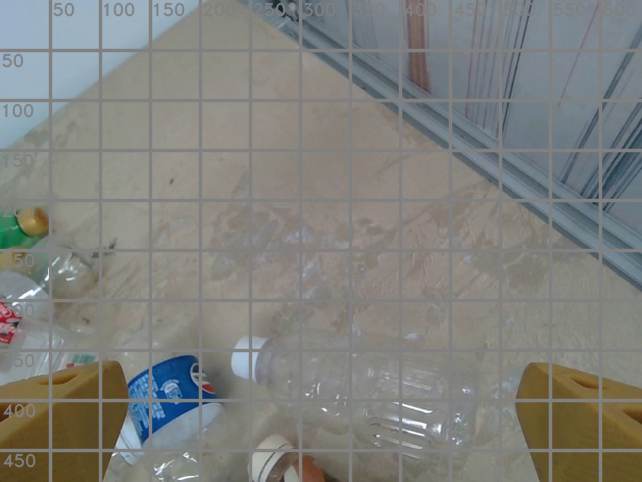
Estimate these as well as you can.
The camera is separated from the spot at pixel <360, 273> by 328 mm.
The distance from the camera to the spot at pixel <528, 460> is 246 mm.
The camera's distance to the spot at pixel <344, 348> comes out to 258 mm.
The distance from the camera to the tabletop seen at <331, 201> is 366 mm.
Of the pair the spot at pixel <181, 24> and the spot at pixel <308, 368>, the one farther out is the spot at pixel <181, 24>.
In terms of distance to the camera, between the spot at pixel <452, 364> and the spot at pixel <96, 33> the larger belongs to the spot at pixel <96, 33>.
